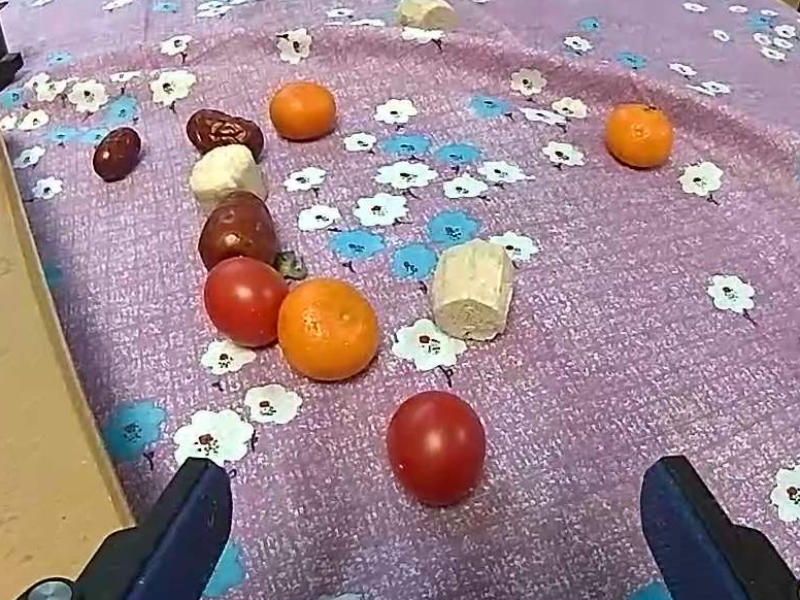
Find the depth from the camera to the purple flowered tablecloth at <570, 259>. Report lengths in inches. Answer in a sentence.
The z-distance from the camera to the purple flowered tablecloth at <570, 259> is 10.4 in.
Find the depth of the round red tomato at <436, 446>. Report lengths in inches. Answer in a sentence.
The z-distance from the camera to the round red tomato at <436, 446> is 6.7 in.
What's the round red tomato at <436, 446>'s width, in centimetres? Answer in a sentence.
The breadth of the round red tomato at <436, 446> is about 2.8 cm.
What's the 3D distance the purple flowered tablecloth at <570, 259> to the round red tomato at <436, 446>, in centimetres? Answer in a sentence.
The direct distance between the purple flowered tablecloth at <570, 259> and the round red tomato at <436, 446> works out to 12.3 cm.
